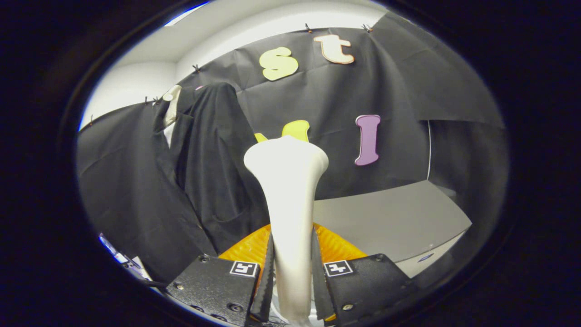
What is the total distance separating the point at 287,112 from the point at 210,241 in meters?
0.661

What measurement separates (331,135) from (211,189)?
1.822ft

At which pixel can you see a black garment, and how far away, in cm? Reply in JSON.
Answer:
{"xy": [209, 168], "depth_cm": 29.9}

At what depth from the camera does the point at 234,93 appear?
301 millimetres

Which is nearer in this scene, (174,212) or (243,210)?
(243,210)

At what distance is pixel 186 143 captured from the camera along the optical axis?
0.958 ft

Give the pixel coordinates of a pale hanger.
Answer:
(171, 105)

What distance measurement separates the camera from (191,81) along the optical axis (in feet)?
2.132

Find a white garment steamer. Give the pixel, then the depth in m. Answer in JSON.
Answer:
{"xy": [288, 195], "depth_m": 0.124}

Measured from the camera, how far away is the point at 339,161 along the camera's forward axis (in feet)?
2.305

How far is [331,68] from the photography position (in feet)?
1.752

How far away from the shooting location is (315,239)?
107mm

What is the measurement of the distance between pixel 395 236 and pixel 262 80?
866 millimetres

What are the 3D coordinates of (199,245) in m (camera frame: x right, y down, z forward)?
(-0.347, 0.318, 0.390)

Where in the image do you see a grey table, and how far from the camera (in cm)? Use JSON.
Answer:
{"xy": [386, 218], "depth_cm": 31.6}

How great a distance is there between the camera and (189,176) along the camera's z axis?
316 millimetres

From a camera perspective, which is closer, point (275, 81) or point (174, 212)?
point (174, 212)

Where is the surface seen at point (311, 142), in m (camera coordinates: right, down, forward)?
(0.078, -0.141, 0.661)

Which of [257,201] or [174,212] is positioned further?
[174,212]

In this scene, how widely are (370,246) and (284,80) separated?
79.0cm

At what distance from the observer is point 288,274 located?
0.090 m
